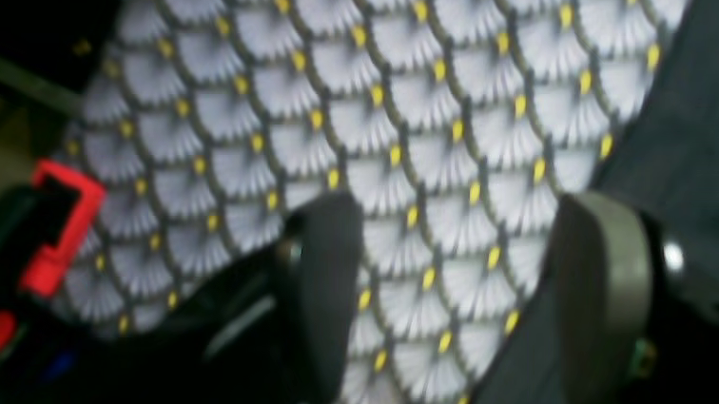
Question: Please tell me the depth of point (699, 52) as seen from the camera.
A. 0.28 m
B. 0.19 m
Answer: B. 0.19 m

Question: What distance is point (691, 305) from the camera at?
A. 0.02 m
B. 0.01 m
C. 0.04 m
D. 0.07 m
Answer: D. 0.07 m

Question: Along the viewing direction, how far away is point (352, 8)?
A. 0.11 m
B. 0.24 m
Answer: B. 0.24 m

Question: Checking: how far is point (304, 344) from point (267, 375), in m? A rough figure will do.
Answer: 0.01 m

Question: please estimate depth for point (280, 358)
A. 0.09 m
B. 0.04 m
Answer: A. 0.09 m

